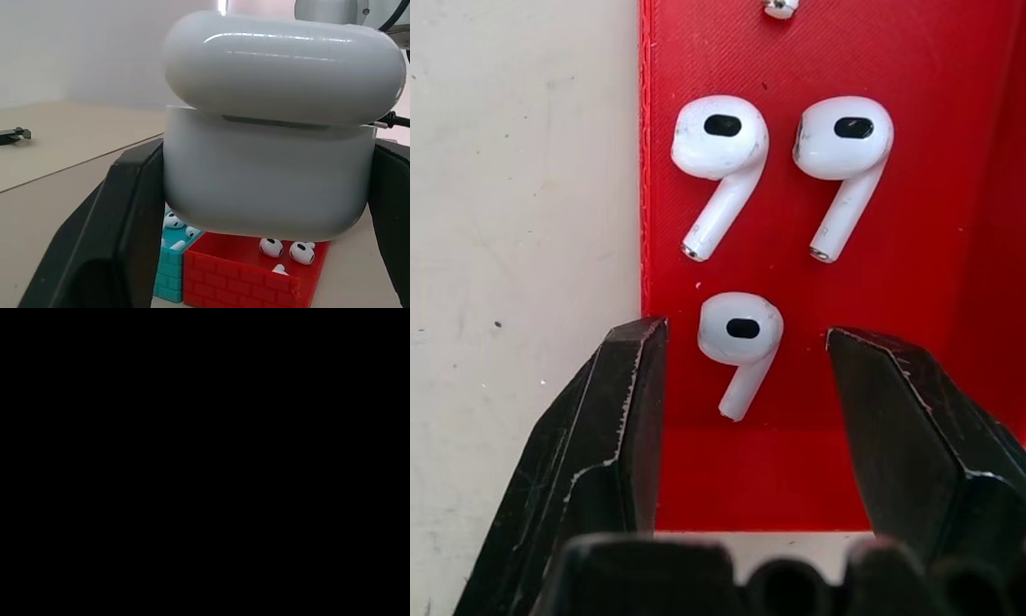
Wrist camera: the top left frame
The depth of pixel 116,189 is 7.5 centimeters.
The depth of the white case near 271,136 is 8.7 centimeters.
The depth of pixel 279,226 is 9.0 centimeters.
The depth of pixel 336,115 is 7.8 centimeters.
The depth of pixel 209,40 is 7.4 centimeters.
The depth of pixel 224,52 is 7.4 centimeters.
